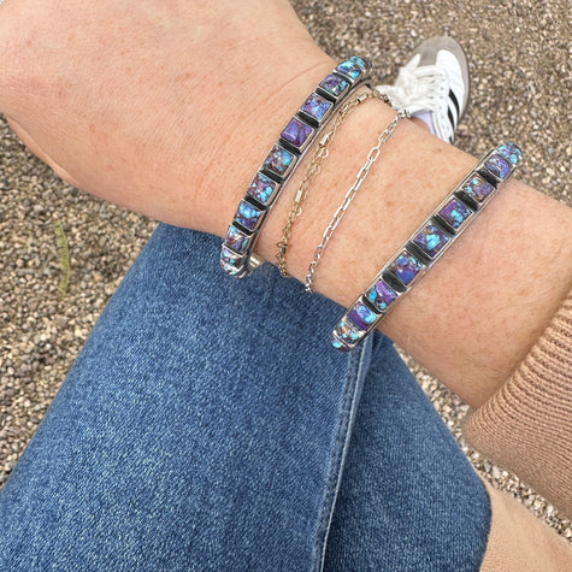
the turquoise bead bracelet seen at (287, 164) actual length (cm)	6.5
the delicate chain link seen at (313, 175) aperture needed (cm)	0.3
